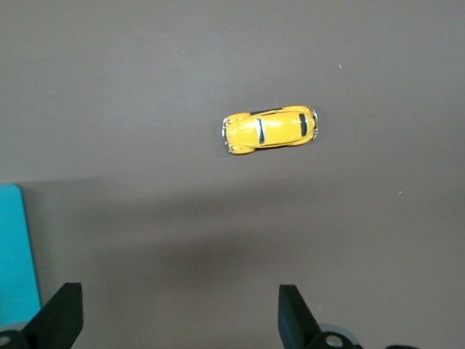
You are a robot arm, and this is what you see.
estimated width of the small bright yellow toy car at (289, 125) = 44 mm.
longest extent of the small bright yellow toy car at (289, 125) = 113 mm.
